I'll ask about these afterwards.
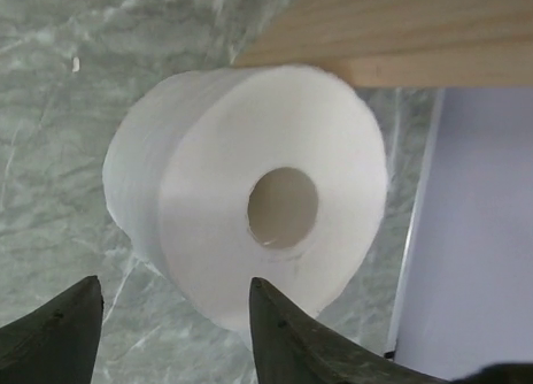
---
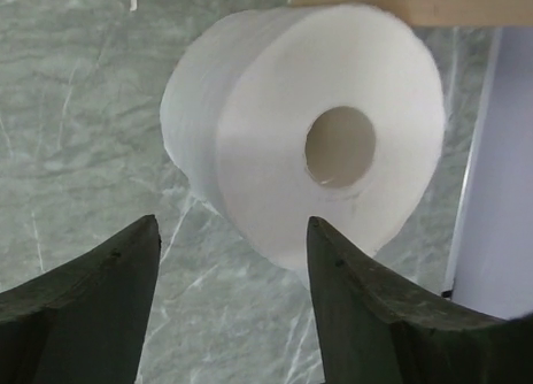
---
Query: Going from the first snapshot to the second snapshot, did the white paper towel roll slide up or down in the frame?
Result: Up
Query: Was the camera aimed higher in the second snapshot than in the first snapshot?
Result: No
